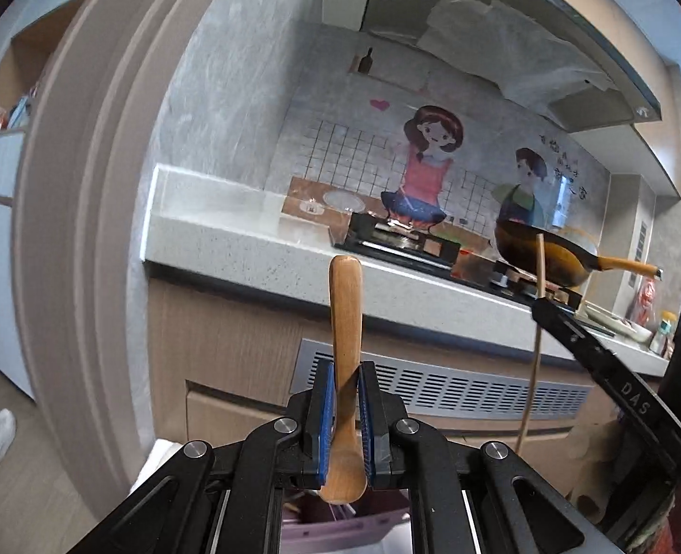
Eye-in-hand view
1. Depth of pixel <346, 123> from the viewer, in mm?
799 mm
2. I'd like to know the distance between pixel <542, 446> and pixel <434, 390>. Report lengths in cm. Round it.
36 cm
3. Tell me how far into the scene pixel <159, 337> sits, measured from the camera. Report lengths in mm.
321 mm
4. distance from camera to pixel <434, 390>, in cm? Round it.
36 cm
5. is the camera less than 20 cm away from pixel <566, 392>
No
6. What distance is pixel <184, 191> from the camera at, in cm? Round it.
31 cm
